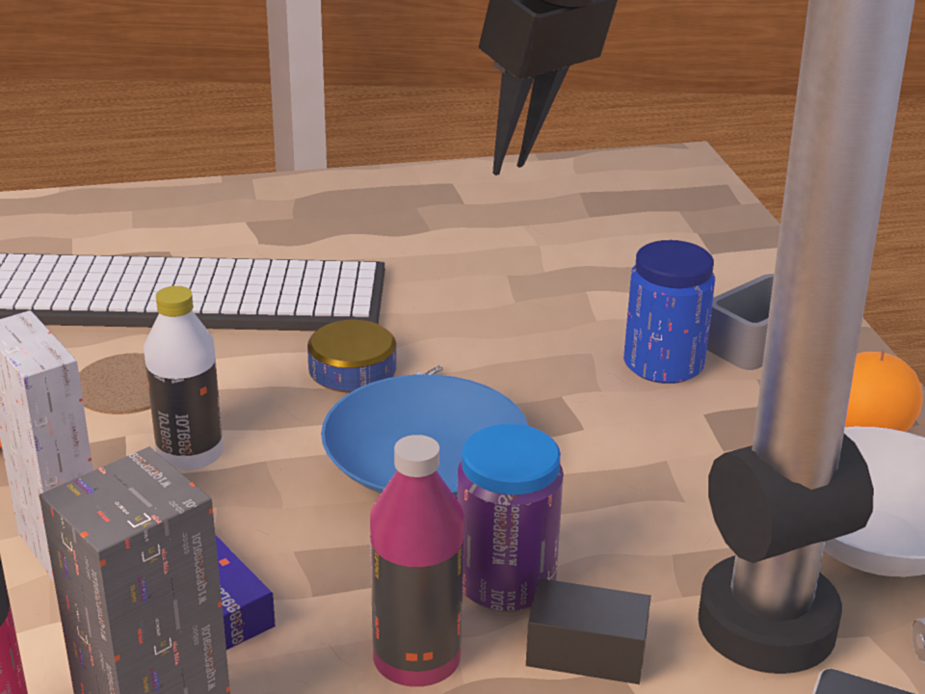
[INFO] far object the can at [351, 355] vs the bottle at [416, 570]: The can
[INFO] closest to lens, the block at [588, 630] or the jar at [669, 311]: The block
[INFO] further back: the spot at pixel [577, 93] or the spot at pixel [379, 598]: The spot at pixel [577, 93]
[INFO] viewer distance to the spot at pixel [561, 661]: 1029 millimeters
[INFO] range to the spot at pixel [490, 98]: 4323 millimeters
